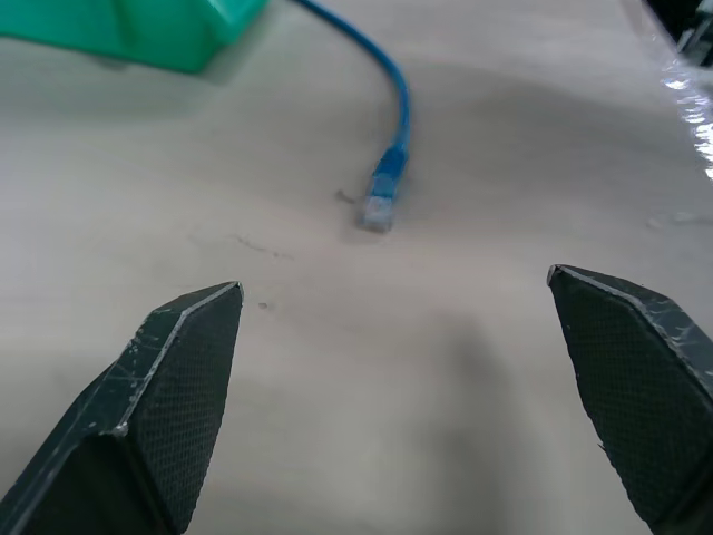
Operator: Give me the depth of the spot at (420, 494). Answer in centimeters. Leave out the unit.
Robot: 9.6
Operator: depth of the spot at (426, 441)
Answer in centimeters. Leave out the unit.
Robot: 10.4
Operator: Tell me the distance between the camera and the spot at (400, 463). Answer in centimeters. Leave out the unit.
Robot: 10.0
Operator: The spot at (586, 272) or the spot at (210, 18), farther from camera?
Robot: spot at (210, 18)
Operator: Judge whether the spot at (631, 346) lies more than 12 centimeters away from the camera. (Y/N)
Robot: N.
